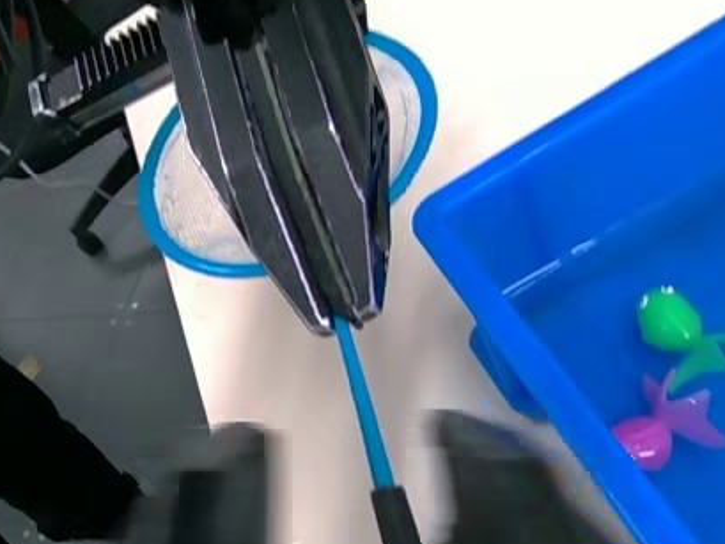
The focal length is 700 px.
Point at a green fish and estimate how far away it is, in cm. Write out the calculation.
Pixel: (669, 318)
Opposite edges: (682, 294), (723, 371)
Size in pixels = √((723 − 682)² + (371 − 294)²) = 87 px
True size ≈ 2.9 cm
Depth = focal length × true size / size in pixels = 700 × 2.9 / 87 = 23.3 cm
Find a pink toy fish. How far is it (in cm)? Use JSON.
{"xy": [644, 435], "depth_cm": 21.9}
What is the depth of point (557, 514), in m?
0.073
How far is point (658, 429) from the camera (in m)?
0.220
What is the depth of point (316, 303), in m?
0.115
